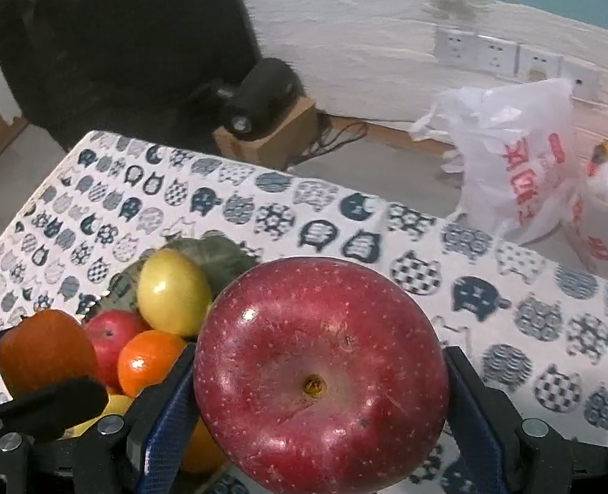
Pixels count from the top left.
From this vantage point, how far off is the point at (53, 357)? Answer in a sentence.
The point at (53, 357) appears at a camera distance of 11.3 centimetres.
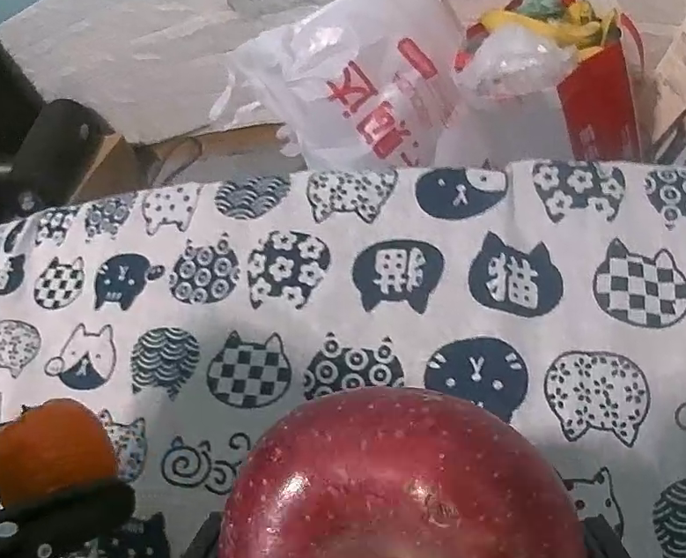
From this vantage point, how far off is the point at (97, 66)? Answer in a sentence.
The point at (97, 66) appears at a camera distance of 86.4 centimetres.
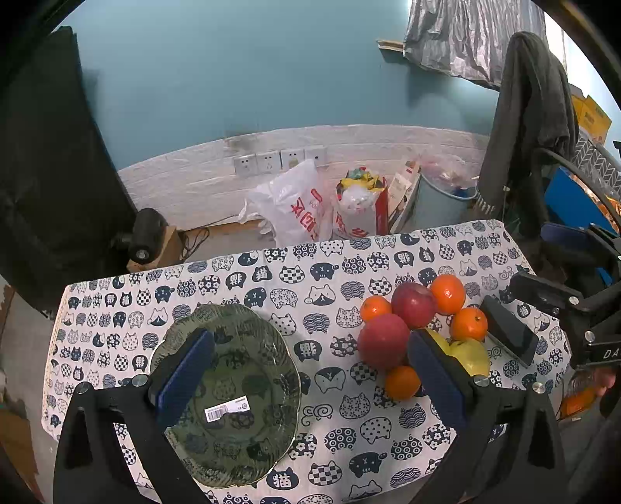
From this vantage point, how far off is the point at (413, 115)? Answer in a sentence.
The point at (413, 115) appears at a camera distance of 69.0 centimetres.
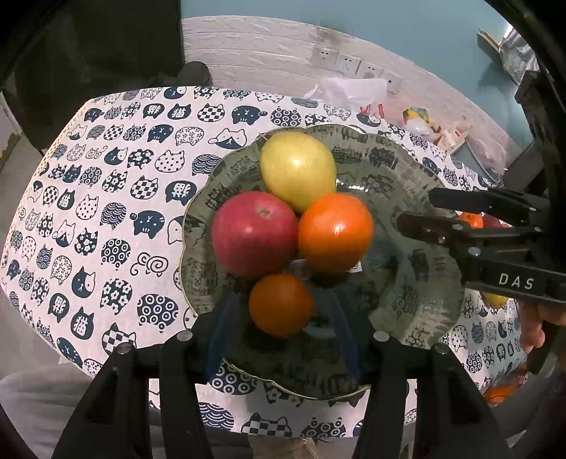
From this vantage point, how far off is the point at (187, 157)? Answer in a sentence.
The point at (187, 157) appears at a camera distance of 24.0 centimetres.
